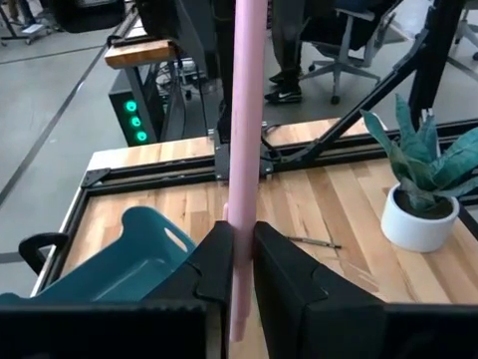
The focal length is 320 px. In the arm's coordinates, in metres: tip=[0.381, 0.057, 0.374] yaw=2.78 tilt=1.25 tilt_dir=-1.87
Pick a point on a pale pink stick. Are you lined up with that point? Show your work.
Pale pink stick: pixel (248, 26)
Going straight down, the gripper lands at: (248, 238)
Offset right in the image ≈ 0.008 m
Offset up in the image ≈ 0.021 m
Image right, in the arm's axes = (cos(yaw), sin(yaw)) = (cos(2.78), sin(2.78)) = (-0.935, 0.354)
Image up, in the arm's axes = (-sin(yaw), cos(yaw)) = (-0.354, -0.935)
Move = offset right × image right + offset up × image up = 0.008 × (-0.935, 0.354) + 0.021 × (-0.354, -0.935) = (-0.015, -0.017) m
New position = tip + move = (0.381, 0.057) + (-0.015, -0.017) = (0.366, 0.040) m
Length of the move = √((-0.015)² + (-0.017)²) = 0.023 m
Lined up (within 0.02 m)? 0.023 ≥ 0.02, so no
